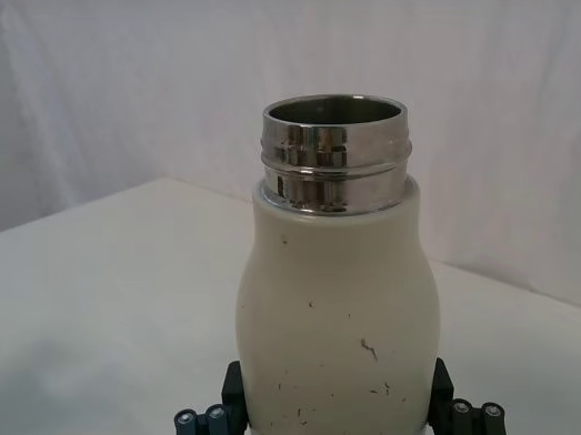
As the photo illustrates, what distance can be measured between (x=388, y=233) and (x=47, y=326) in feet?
1.29

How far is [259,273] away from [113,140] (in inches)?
29.25

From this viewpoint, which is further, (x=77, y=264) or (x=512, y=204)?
(x=77, y=264)

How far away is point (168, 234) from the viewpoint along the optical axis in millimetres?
570

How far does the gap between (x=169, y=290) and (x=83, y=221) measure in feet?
0.79

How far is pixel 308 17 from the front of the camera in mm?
454

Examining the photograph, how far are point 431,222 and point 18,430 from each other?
39.2 cm

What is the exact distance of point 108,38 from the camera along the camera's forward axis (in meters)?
0.68

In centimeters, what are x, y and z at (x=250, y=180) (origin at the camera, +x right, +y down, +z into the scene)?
(-5.4, -5.1, 60.9)

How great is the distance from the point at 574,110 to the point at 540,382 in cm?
21.3

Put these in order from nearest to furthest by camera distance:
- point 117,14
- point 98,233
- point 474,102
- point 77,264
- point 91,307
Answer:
point 474,102, point 91,307, point 77,264, point 98,233, point 117,14

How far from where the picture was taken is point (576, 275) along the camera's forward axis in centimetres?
37.9

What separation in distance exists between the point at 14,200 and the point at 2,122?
0.16 m

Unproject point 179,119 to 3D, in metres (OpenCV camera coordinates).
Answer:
(-0.161, -0.143, 0.653)

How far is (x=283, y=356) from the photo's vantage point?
0.12m

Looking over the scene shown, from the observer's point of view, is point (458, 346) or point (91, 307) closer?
point (458, 346)

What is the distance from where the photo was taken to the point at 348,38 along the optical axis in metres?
0.43

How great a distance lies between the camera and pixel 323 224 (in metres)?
0.11

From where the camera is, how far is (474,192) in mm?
410

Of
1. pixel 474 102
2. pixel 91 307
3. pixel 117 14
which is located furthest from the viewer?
pixel 117 14

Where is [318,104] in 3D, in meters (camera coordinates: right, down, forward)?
(0.009, -0.036, 0.140)

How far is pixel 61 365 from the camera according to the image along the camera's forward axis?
14.04 inches

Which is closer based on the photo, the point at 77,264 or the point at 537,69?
the point at 537,69
